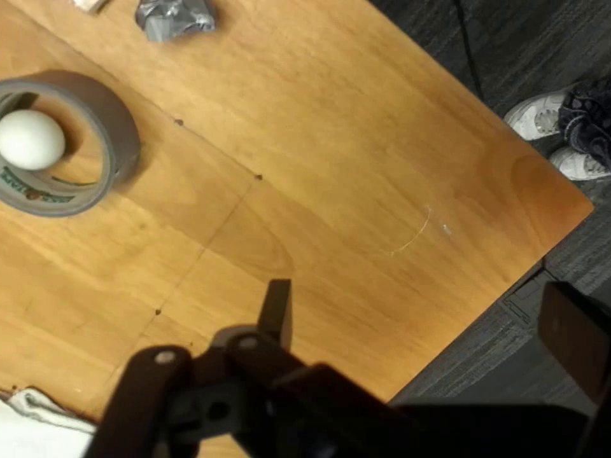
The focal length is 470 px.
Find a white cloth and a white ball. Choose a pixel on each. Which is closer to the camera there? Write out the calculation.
White cloth: at (23, 428), depth: about 43.1 cm
White ball: at (29, 135), depth: about 30.6 cm
Depths: 30.6 < 43.1
Closer: white ball
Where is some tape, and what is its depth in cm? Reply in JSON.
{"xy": [40, 194], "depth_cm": 32.1}
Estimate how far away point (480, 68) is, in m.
1.214
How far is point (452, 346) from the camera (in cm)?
162.5
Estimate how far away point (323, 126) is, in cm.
34.1
